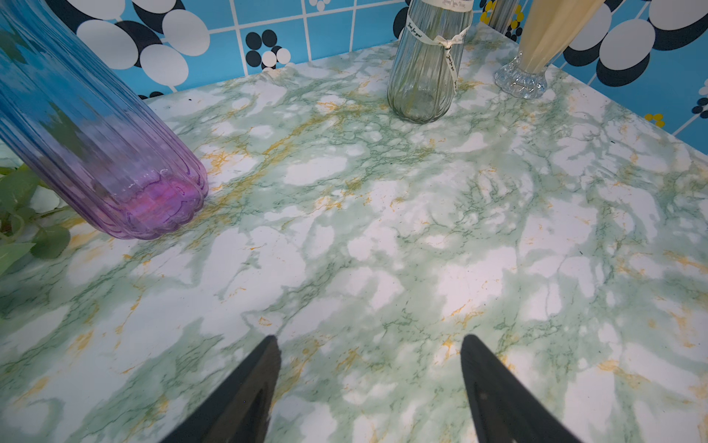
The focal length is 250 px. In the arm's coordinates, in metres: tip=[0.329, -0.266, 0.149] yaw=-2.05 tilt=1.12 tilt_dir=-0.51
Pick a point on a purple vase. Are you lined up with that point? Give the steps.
Purple vase: at (79, 128)
Where the gripper would land if lowered straight down: (354, 380)
Error right in the picture ≈ -0.208 m
Error up in the picture ≈ 0.134 m
Picture right, in the arm's axes = (cos(yaw), sin(yaw)) = (cos(-2.05), sin(-2.05)) = (-0.461, -0.887)
Picture up, in the arm's axes = (-sin(yaw), cos(yaw)) = (0.887, -0.461)
Move = error right × picture right + error up × picture up = -0.208 × (-0.461, -0.887) + 0.134 × (0.887, -0.461) = (0.215, 0.123) m
New position = tip + move = (0.329, -0.266) + (0.215, 0.123) = (0.544, -0.143) m
Length of the move = √(0.215² + 0.123²) = 0.248 m
Lined up (within 0.02 m)? 0.248 ≥ 0.02, so no
